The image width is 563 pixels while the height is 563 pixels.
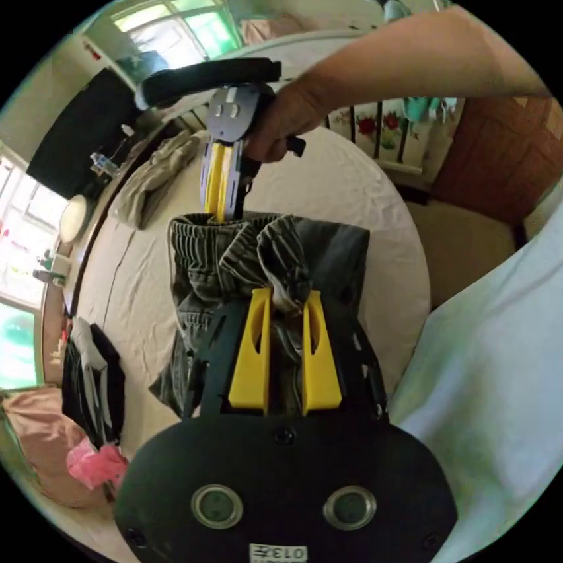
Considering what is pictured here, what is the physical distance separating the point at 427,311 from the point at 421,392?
0.136m

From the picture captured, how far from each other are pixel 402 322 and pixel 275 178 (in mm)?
414

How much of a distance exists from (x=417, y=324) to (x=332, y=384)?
0.283 meters

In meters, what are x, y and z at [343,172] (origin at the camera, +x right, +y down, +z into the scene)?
(0.140, -0.249, 0.373)

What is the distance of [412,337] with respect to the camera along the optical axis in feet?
0.830

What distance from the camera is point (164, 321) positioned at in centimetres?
40.6

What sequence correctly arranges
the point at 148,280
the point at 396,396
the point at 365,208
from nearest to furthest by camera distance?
1. the point at 396,396
2. the point at 365,208
3. the point at 148,280

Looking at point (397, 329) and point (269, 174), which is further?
point (269, 174)

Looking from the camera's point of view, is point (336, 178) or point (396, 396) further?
point (336, 178)

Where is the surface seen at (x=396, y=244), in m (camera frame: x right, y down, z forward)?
(0.211, -0.070, 0.302)

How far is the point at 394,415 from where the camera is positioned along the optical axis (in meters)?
0.207

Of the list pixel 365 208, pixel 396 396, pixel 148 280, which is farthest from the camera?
pixel 148 280

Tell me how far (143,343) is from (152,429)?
25.3cm

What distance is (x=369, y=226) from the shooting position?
0.325 metres

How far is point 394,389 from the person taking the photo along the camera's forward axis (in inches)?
9.31

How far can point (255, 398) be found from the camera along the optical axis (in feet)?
0.197

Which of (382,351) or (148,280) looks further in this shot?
(148,280)

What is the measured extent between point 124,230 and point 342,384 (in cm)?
89.8

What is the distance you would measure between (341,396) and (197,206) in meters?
0.554

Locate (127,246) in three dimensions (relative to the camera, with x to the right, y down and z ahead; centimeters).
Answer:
(-58.0, -14.1, 55.7)

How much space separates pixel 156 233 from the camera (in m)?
0.508

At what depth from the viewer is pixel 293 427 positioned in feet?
0.151

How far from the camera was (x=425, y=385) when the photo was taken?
0.631 ft
